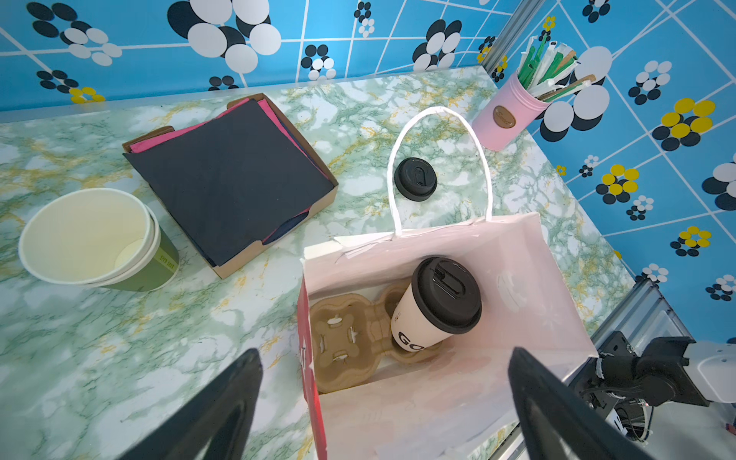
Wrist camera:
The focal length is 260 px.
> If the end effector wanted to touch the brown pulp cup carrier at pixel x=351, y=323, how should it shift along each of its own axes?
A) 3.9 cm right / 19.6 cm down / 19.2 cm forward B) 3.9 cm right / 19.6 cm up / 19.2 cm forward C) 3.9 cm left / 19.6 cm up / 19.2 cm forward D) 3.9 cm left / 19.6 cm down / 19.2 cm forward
D)
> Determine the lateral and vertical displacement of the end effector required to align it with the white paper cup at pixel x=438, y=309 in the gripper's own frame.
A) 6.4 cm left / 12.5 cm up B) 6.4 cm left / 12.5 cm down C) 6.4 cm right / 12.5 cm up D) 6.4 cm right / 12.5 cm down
D)
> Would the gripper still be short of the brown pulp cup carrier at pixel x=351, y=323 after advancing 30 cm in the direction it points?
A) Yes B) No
B)
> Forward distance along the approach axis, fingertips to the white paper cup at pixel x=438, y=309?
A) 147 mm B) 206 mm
A)
